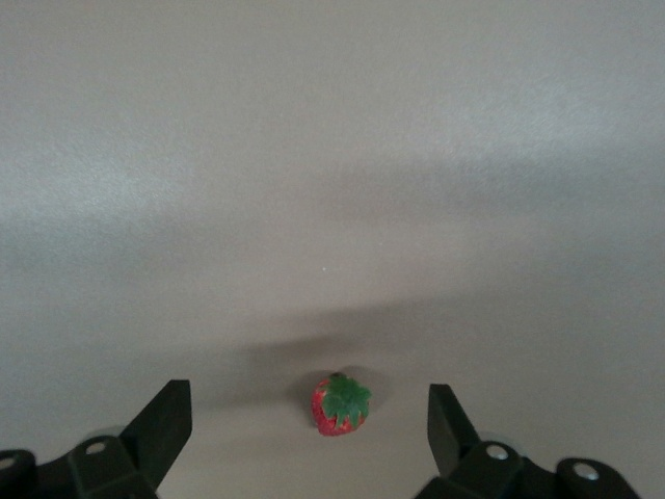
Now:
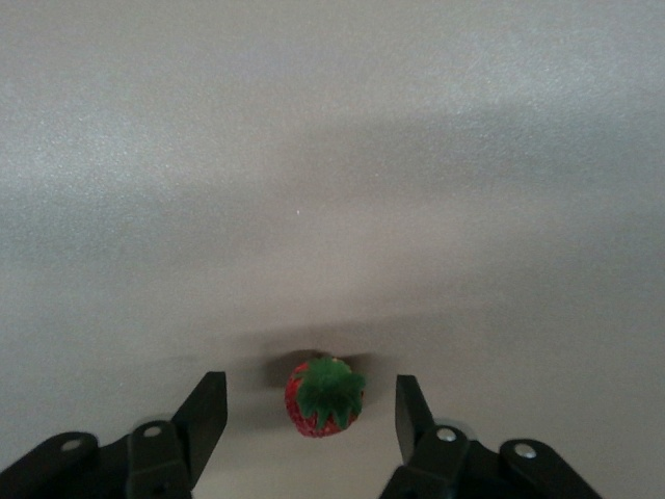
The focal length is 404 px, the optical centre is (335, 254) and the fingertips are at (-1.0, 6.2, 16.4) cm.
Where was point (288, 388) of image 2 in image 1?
[313, 396]
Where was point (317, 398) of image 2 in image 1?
[337, 403]
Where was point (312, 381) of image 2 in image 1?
[333, 391]
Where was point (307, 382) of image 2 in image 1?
[329, 392]
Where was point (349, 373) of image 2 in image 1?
[361, 382]
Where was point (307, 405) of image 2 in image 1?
[329, 410]
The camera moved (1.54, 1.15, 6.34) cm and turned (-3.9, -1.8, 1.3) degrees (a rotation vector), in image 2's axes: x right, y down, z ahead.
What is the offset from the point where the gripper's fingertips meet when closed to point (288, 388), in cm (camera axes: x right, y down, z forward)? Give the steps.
Same point in image 1: (313, 396)
Lens distortion: small
Corrected for the turn = (313, 396) rotated by (3.9, 1.8, -1.3) degrees = (329, 366)
Disparity in x = 329 - 288 = 41 px
Pixels from centre = 329 - 335 = -6 px
Depth = (focal length × move right - pixels from centre × move ahead) / disparity = (404 × 1.54 - (-6) × 6.34) / 41 = (622.16 - (-38.04)) / 41 = 660.2 / 41 = 16.1 cm
Right of the camera = (x - centre x) × depth / focal length = (288 - 335) × 16.1 / 404 = -1.9 cm
Down from the camera = (y - centre y) × depth / focal length = (388 - 254) × 16.1 / 404 = 5.3 cm
Offset = (right, down, depth) - fingertips = (-1.9, 5.3, 16.1) - (-1.0, 6.2, 16.4) = (-0.9, -0.9, -0.3) cm
Would closing now pinch that exact spot? yes
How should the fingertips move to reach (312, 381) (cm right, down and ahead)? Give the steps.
Same point in image 1: (333, 391)
Lens distortion: small
Corrected for the turn = (333, 391) rotated by (3.9, 1.8, -1.3) degrees = (348, 361)
Disparity in x = 348 - 312 = 36 px
Pixels from centre = 348 - 335 = 13 px
Depth = (focal length × move right - pixels from centre × move ahead) / disparity = (404 × 1.54 - 13 × 6.34) / 36 = (622.16 - 82.42) / 36 = 539.74 / 36 = 15.0 cm
Right of the camera = (x - centre x) × depth / focal length = (312 - 335) × 15.0 / 404 = -0.9 cm
Down from the camera = (y - centre y) × depth / focal length = (381 - 254) × 15.0 / 404 = 4.7 cm
Offset = (right, down, depth) - fingertips = (-0.9, 4.7, 15.0) - (-1.0, 6.2, 16.4) = (0.1, -1.5, -1.4) cm
Would closing now pinch that exact spot? maybe
